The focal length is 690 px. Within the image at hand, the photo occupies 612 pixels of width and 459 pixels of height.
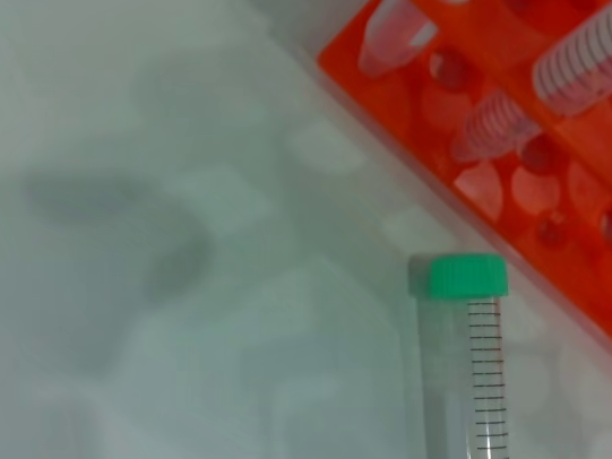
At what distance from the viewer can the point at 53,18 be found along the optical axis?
7.07 inches

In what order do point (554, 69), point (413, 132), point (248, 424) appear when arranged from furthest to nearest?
point (413, 132), point (248, 424), point (554, 69)

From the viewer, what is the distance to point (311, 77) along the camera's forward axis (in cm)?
19.9

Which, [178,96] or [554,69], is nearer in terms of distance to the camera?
[554,69]

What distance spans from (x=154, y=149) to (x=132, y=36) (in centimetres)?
3.1

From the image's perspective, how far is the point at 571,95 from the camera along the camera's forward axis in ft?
0.49

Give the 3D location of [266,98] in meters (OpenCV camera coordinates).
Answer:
(-0.011, -0.036, 0.193)

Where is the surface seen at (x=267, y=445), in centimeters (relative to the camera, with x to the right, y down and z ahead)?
(-1.0, 5.5, 17.4)

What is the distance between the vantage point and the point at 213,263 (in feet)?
0.59

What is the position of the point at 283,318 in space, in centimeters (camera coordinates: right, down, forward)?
(-0.6, 2.4, 18.2)

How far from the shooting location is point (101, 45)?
0.18 m

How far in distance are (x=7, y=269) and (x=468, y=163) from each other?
12.5 centimetres

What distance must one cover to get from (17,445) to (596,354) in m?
0.16

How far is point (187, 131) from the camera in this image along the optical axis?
0.604ft

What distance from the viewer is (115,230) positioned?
17.3cm

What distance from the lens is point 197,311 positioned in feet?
0.57

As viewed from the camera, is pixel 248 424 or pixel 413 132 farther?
pixel 413 132

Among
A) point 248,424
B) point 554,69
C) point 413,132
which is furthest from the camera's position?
point 413,132

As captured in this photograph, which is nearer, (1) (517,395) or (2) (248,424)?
(2) (248,424)

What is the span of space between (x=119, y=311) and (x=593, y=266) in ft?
0.44

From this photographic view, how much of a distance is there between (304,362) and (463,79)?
0.10 metres

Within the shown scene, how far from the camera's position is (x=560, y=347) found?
0.20 meters

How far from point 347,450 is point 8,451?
8.2 cm
